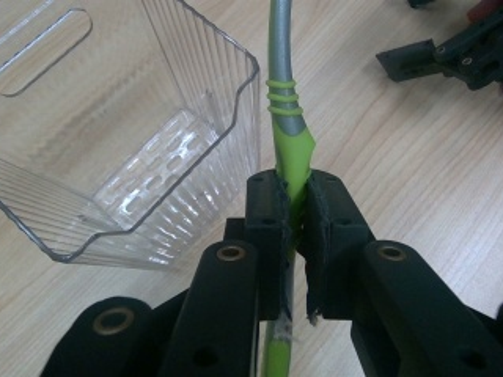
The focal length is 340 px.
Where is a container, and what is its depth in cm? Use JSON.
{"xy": [91, 121], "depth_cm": 20.0}
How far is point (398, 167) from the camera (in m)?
0.230
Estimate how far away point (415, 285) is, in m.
0.063
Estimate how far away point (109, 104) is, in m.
0.202
